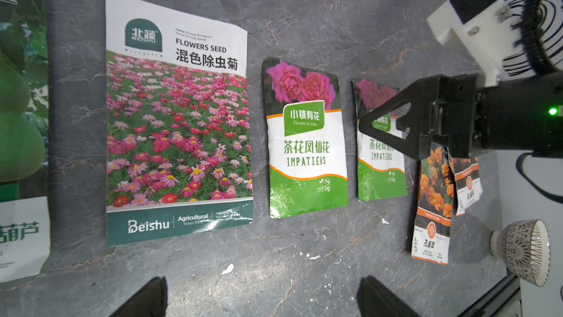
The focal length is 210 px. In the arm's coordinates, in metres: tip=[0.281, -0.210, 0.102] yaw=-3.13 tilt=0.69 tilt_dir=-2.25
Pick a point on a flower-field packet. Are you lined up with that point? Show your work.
Flower-field packet: at (177, 121)
Going straight down, the gripper lands at: (210, 233)
Offset right in the picture ≈ -0.027 m
Offset up in the picture ≈ 0.087 m
Picture right, in the arm's axes = (cos(yaw), sin(yaw)) = (cos(-3.13), sin(-3.13)) = (-1.000, -0.012)
Picture up, in the arm's axes = (-sin(yaw), cos(yaw)) = (0.012, -1.000)
Move = offset right × picture right + offset up × picture up = -0.027 × (-1.000, -0.012) + 0.087 × (0.012, -1.000) = (0.028, -0.087) m
Target = tip + move = (0.281, -0.210) + (0.028, -0.087) = (0.309, -0.297) m
Distance to move = √(0.028² + (-0.087)²) = 0.091 m
Lined up (within 0.02 m)? 0.091 ≥ 0.02, so no
